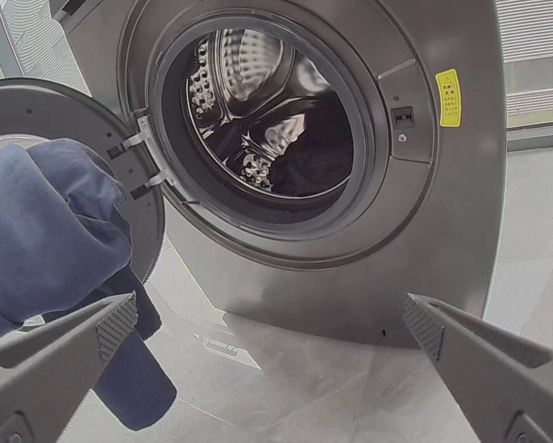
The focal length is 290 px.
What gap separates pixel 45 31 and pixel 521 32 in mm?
2492

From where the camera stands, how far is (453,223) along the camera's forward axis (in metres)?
0.312

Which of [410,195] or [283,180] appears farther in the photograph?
[283,180]

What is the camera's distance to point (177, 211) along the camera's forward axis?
526 mm

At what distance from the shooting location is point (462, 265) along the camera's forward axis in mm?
346

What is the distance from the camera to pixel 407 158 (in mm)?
288

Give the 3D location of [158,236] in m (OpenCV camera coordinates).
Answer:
(-0.202, 0.032, 0.493)

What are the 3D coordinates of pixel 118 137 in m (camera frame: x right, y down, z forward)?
(-0.241, -0.120, 0.396)

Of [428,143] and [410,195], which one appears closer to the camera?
[428,143]

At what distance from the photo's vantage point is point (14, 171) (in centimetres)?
14.8

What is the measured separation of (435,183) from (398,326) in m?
0.298

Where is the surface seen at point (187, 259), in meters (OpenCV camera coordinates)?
(-0.196, 0.089, 0.643)

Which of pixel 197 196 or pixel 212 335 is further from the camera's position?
pixel 212 335

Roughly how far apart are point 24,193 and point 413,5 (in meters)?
0.323

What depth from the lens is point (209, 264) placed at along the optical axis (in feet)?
1.999

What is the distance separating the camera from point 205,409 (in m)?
0.563

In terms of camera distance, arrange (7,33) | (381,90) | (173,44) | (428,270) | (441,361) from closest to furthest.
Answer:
(441,361) < (381,90) < (173,44) < (428,270) < (7,33)

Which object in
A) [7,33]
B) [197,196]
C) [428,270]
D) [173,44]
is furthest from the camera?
[7,33]

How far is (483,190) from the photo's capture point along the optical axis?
0.270 metres

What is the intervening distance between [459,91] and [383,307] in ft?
1.150

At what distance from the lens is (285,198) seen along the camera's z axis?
19.07 inches

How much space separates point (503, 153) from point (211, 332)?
2.303ft

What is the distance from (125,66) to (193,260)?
41.5 cm
